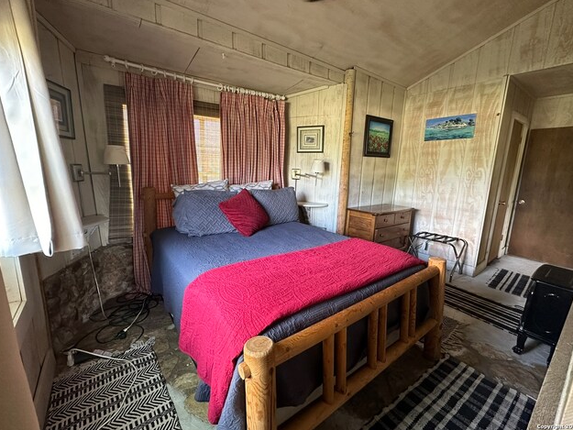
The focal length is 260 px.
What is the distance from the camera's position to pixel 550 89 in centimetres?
308

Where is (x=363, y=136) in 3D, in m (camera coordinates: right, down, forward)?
(0.94, -0.96, 3.17)

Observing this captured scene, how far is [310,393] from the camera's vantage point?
1138 millimetres

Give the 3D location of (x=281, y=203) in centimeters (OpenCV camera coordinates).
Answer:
(-5, -11, 274)

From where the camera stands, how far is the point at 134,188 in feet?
8.00

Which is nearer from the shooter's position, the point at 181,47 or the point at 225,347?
the point at 225,347

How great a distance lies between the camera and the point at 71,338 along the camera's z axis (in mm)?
1901

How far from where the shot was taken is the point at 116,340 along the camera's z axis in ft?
6.27

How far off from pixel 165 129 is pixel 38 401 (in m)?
2.14

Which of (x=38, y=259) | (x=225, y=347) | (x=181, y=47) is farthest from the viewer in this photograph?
(x=181, y=47)

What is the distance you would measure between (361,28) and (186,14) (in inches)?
57.9

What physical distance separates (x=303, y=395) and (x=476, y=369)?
1.35 m

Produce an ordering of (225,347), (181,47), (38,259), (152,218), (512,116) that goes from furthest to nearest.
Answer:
(512,116), (152,218), (181,47), (38,259), (225,347)

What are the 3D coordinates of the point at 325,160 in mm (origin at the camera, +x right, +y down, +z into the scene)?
(497, -679, 3269)

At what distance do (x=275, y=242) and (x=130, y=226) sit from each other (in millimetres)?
1491

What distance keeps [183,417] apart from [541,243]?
4615mm

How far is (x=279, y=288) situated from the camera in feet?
4.29

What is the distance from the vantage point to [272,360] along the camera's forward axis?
2.77 ft

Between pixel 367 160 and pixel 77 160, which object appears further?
pixel 367 160

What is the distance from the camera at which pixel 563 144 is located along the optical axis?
3.25m

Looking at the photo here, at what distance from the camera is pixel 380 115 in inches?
130

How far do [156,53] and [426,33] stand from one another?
249 cm

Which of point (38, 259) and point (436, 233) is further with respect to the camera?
point (436, 233)
